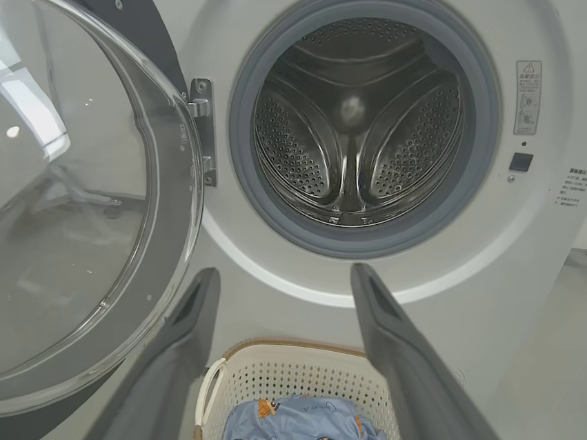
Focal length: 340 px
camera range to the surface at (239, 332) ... 0.57 m.
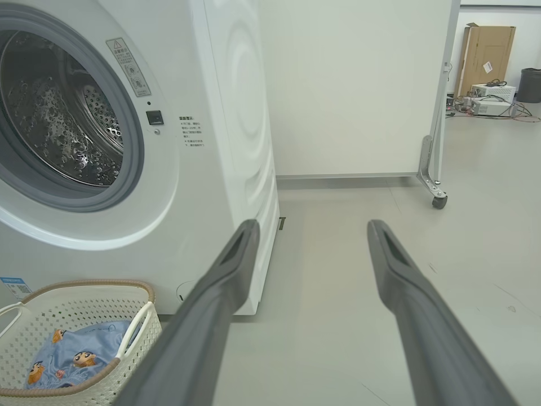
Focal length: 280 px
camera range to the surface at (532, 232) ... 0.78 m.
